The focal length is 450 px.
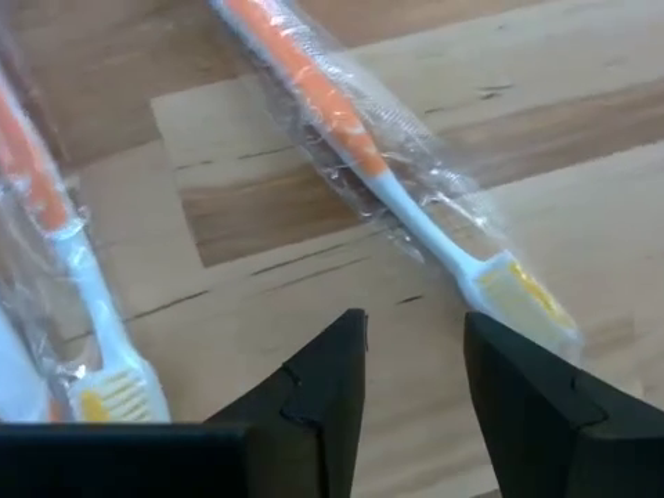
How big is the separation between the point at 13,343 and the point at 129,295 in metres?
0.027

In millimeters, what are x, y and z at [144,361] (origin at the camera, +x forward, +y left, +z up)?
(115, 46, -28)

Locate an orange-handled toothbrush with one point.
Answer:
[383,180]

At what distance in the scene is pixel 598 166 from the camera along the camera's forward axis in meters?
0.118

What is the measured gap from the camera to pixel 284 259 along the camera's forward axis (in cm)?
11.7

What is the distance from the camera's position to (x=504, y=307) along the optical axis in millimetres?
113

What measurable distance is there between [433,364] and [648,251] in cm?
7.1

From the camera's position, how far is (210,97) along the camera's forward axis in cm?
11.1

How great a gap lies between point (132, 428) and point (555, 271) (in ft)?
0.379

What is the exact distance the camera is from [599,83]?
0.376 feet

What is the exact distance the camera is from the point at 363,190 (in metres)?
0.116

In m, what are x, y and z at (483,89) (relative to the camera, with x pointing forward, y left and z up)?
(0.114, -0.040, 0.042)

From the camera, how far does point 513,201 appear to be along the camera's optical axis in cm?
11.8

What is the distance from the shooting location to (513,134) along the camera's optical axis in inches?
4.55

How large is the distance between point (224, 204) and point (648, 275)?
12.1 centimetres
